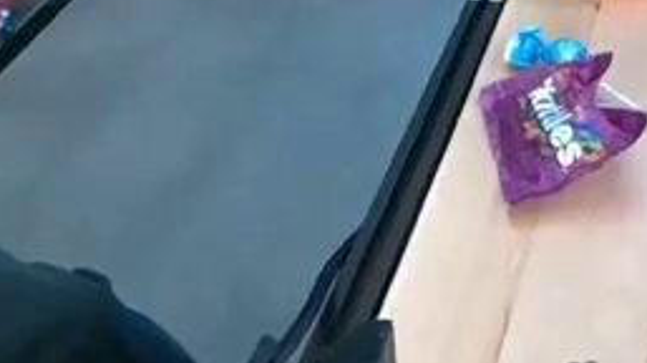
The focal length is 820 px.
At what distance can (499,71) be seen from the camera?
1.316 feet

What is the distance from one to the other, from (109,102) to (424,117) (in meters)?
1.634

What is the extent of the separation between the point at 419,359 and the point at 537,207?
0.280 ft

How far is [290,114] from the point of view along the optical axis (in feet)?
5.760

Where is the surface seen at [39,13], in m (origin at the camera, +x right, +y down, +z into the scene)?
(-0.705, -0.425, 2.261)

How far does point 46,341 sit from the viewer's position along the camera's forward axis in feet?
2.105

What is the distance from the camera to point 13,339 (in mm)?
633

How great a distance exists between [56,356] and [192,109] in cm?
123.5

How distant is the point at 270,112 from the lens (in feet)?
5.834

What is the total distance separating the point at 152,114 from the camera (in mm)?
1863

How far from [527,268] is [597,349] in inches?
1.78

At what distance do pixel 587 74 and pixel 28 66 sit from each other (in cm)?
193.2

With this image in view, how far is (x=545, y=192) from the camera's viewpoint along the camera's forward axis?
0.335m

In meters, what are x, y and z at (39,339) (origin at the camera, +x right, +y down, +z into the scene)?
(-0.203, 0.116, 0.640)

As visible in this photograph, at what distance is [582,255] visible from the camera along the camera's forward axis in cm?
31.1

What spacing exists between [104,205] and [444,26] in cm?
81.7

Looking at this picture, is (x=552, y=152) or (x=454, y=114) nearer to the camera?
(x=552, y=152)

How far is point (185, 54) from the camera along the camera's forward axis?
200.3cm

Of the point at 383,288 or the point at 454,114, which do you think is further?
the point at 454,114

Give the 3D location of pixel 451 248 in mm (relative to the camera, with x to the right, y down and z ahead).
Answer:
(53, 27, 330)
